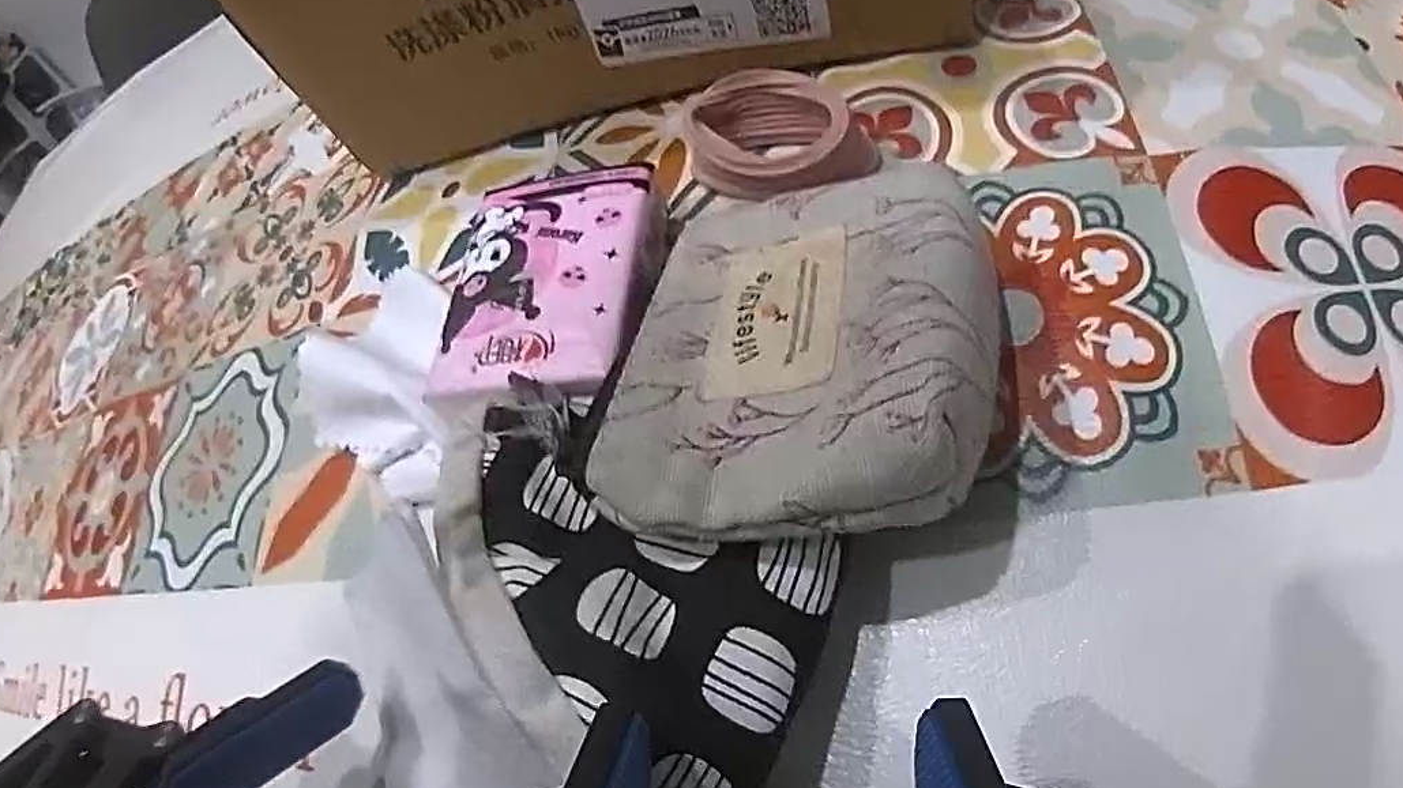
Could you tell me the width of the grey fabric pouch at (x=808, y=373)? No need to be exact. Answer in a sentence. From the image, the width of the grey fabric pouch at (x=808, y=373) is estimated at 7 cm.
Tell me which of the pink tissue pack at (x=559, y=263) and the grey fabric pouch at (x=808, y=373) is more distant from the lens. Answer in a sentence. Of the pink tissue pack at (x=559, y=263) and the grey fabric pouch at (x=808, y=373), the more remote from the camera is the pink tissue pack.
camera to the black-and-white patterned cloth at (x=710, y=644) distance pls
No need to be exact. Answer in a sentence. The black-and-white patterned cloth at (x=710, y=644) lies at roughly 14 cm from the camera.
